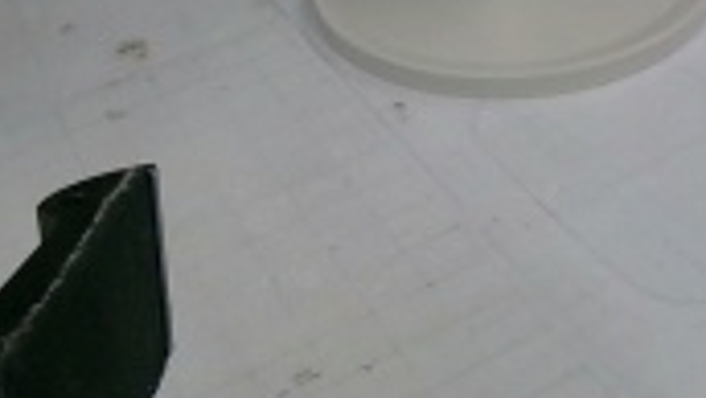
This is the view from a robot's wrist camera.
As seen in the photo, which lies farther from the camera: the surface at (14, 371) or the surface at (404, 141)?
The surface at (404, 141)
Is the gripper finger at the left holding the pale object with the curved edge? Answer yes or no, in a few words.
No, it isn't touching it
I'd like to know the distance between the spot seen at (371, 313) and the surface at (474, 145). Round it.
10 cm
Is the spot seen at (371, 313) more distant from the camera than 20 cm?
Yes
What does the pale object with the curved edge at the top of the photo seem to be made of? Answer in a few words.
Probably smooth plastic
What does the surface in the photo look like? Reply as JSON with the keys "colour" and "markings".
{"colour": "white or pale grey", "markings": "faint lines and small dark spots"}
If you measured straight from the surface at (580, 211) to the surface at (404, 141) with a ruler, what would you get? Round it.
8 cm
